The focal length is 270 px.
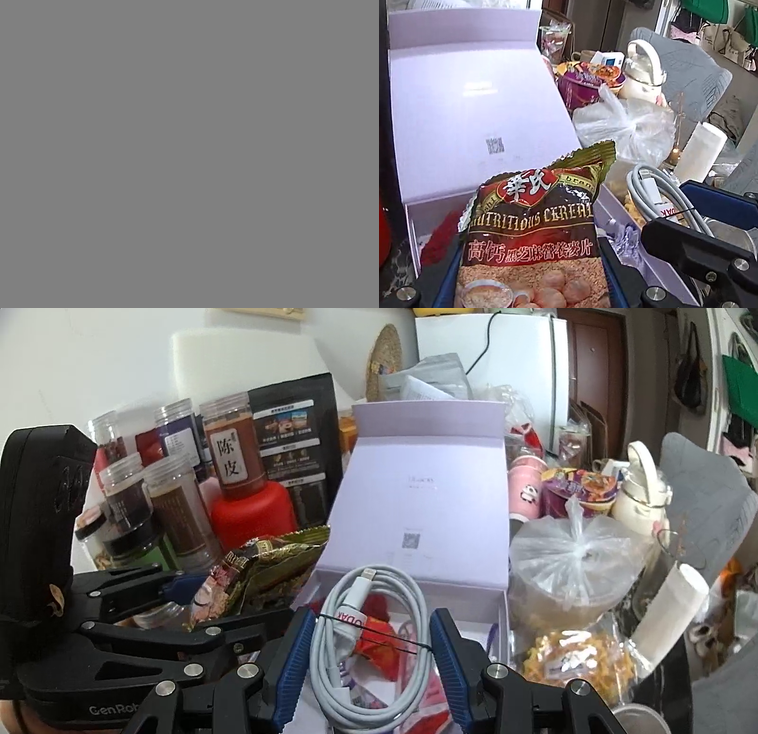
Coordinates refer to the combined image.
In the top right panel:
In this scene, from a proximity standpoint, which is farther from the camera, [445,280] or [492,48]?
[492,48]

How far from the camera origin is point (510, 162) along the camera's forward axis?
0.293 metres

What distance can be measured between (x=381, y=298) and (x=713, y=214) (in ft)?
0.958

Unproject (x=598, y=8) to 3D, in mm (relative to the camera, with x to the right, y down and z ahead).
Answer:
(409, -1747, 2902)

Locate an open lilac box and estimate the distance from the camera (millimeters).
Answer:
[463, 103], 301 millimeters

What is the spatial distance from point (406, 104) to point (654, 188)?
0.276 metres

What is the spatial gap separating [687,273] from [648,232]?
26mm

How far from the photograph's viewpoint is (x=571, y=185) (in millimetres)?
101

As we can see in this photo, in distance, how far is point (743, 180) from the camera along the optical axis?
59.7 cm

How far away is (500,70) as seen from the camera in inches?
13.62

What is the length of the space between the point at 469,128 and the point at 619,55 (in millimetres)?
536

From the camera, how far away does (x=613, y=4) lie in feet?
8.727

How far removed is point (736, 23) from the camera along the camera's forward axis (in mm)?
1872

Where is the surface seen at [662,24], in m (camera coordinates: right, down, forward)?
(0.713, -0.940, 1.727)

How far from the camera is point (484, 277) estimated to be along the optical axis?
8.3 centimetres

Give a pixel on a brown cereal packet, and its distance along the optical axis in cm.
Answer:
(529, 269), 8.6 cm

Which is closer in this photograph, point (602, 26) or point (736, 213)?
point (736, 213)

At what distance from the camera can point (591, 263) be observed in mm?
88

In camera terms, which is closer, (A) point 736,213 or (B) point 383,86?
(A) point 736,213
